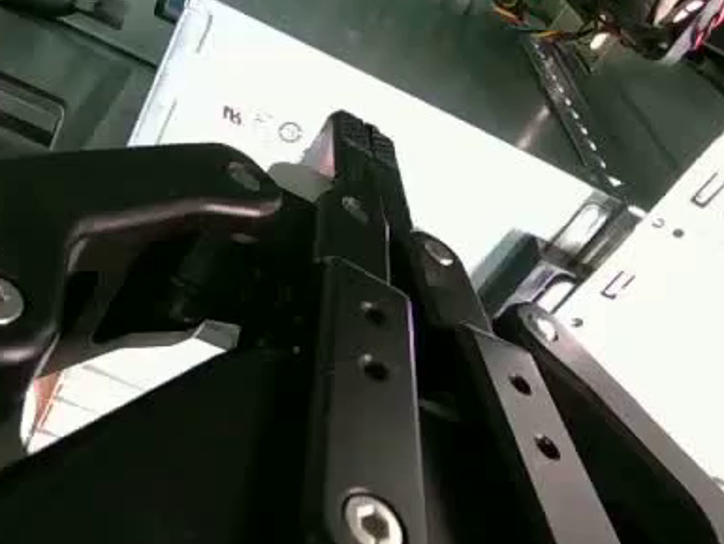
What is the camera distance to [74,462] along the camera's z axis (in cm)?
6.6

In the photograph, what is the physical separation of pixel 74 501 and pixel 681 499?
0.235ft

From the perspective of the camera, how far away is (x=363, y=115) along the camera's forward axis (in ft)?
0.684

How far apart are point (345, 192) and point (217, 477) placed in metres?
0.065

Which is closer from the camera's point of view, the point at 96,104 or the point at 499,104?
the point at 499,104

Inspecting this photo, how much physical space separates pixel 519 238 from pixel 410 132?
0.166 ft

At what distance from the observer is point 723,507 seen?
0.314 feet

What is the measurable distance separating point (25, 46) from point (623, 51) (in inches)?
9.89

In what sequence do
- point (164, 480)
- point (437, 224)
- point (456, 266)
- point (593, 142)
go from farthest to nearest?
point (593, 142), point (437, 224), point (456, 266), point (164, 480)

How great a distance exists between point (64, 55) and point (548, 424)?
29.8cm

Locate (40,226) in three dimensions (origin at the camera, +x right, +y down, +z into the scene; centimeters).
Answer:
(-3.6, -0.5, 8.1)

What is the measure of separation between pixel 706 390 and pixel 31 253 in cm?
50.4

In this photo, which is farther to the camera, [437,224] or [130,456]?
[437,224]

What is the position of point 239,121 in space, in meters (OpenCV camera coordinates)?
(-0.035, -0.043, 0.209)

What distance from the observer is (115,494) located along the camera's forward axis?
6.5 cm

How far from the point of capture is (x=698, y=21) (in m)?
0.190

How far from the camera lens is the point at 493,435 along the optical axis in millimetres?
87

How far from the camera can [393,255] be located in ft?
0.407

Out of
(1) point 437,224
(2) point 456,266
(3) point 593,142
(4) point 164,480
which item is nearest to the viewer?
(4) point 164,480

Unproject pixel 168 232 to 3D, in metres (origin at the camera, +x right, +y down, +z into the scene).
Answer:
(-0.026, -0.005, 0.099)

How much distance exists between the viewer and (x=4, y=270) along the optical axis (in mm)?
73

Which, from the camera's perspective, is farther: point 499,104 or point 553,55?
point 553,55

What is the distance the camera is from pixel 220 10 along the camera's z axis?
0.620 ft
